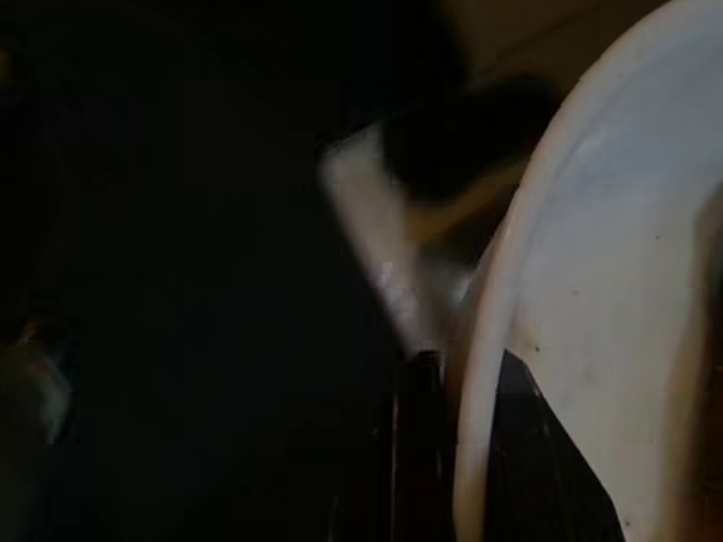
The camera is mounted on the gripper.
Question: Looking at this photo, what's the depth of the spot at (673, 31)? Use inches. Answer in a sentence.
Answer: The camera is separated from the spot at (673, 31) by 3.6 inches.

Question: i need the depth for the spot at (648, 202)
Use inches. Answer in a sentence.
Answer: Along the camera's viewing axis, the spot at (648, 202) is 4.8 inches out.

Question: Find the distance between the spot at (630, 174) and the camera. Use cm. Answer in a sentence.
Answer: The distance from the camera to the spot at (630, 174) is 11.6 centimeters.

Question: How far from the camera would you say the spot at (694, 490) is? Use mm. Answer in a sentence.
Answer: The camera sees the spot at (694, 490) at a depth of 125 millimeters.

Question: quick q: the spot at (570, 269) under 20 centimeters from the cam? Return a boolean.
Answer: True

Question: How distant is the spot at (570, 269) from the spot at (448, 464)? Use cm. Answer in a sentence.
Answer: The actual distance between the spot at (448, 464) and the spot at (570, 269) is close to 5.5 centimeters.

